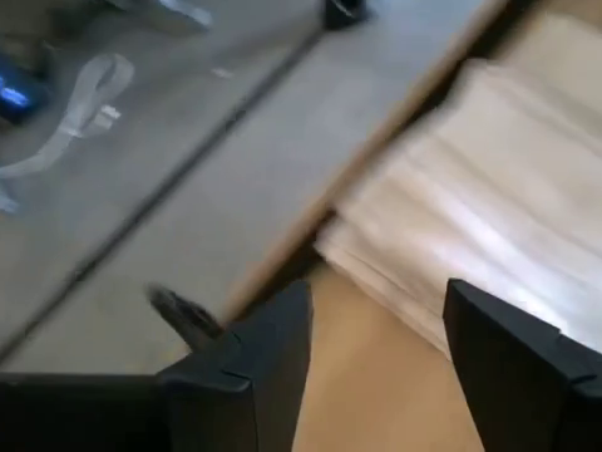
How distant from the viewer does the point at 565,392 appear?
5.4 cm

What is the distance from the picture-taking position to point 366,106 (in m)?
1.37

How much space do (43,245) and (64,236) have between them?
0.336 ft

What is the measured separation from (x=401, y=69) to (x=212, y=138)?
2.439ft

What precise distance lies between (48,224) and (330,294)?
5.822ft

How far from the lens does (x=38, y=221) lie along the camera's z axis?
5.683ft

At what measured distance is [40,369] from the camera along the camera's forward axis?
4.380ft

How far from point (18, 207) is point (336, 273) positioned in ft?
6.61

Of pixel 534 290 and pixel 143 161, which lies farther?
pixel 143 161

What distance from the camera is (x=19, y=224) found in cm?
177.0

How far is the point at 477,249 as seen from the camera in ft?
0.64

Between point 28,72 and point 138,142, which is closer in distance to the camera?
point 138,142

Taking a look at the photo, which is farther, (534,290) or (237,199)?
(237,199)

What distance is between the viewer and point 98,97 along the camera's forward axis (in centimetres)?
206.2

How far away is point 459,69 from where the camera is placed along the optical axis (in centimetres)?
29.5

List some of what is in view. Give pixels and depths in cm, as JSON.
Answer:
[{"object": "towel", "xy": [552, 239], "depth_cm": 18.6}]

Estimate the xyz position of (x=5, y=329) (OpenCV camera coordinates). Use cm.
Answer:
(-103.6, 36.5, 148.7)

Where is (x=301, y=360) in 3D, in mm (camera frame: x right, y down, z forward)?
(0, 30, 90)
